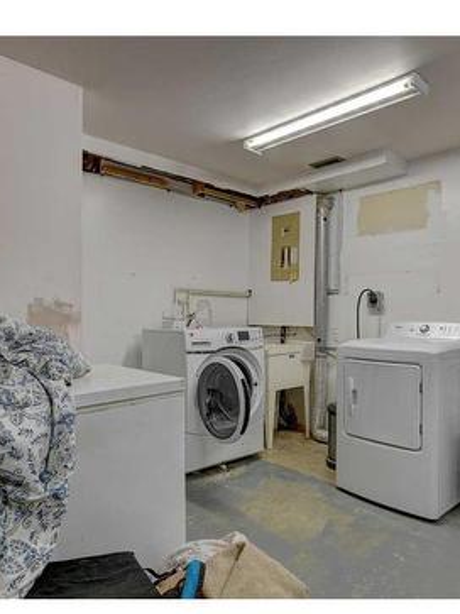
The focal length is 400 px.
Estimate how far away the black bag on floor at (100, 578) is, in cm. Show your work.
Opposite edges: (26, 597), (159, 595)
True span ≈ 32.8 cm
Span in the image = √((159 - 26)² + (597 - 595)²) = 133 px
Distance = focal length × true span / span in the image = 400 × 32.8 / 133 = 98.6 cm
